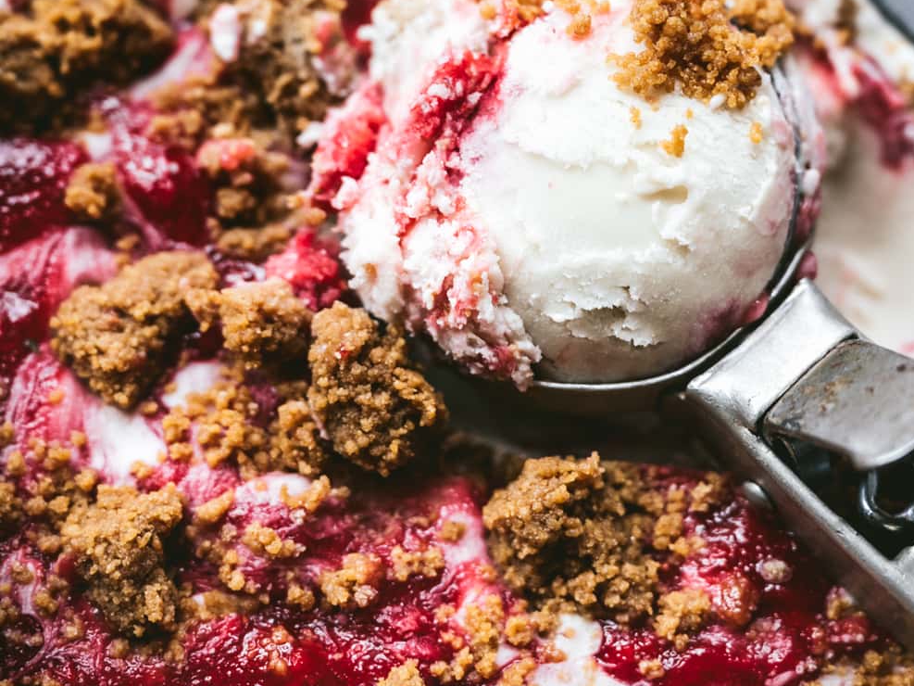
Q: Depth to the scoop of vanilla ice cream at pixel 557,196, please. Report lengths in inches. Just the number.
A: 8.9
